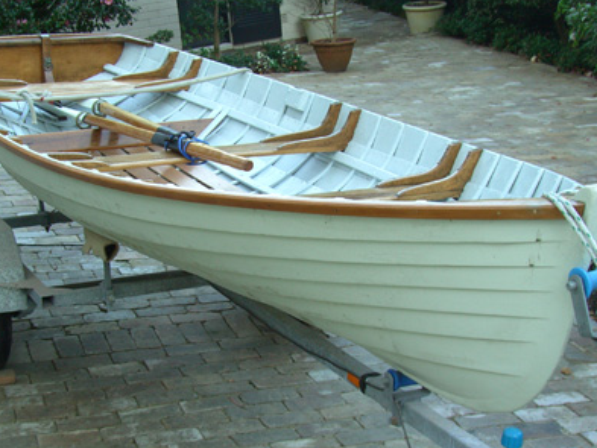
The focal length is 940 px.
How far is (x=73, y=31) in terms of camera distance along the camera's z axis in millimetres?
13253

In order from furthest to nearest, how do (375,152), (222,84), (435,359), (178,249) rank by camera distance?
(222,84) > (375,152) > (178,249) > (435,359)

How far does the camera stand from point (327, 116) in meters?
4.98

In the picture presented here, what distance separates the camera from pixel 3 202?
7.80 metres

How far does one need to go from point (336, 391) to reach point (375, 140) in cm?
131

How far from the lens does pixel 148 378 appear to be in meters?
4.97

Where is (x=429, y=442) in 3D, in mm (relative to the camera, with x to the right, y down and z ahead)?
(598, 1004, 4370)

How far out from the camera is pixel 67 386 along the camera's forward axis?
4.85 metres

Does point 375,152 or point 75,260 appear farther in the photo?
point 75,260

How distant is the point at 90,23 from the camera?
1338cm

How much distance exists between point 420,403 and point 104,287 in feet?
6.15

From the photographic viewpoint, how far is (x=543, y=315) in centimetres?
288

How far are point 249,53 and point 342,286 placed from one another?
38.5 feet

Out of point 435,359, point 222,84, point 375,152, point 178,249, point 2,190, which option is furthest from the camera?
point 2,190

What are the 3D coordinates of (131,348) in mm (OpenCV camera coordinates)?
(-952, 710, 5334)

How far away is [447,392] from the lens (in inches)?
128

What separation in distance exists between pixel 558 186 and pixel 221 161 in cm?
161

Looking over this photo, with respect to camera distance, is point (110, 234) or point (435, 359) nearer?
point (435, 359)

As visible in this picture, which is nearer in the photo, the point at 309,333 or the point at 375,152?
the point at 309,333

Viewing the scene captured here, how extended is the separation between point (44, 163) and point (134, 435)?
52.8 inches

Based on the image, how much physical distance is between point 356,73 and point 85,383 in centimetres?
906

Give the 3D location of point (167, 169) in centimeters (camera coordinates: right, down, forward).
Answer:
(-70, -29, 501)

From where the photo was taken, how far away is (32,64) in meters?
7.57
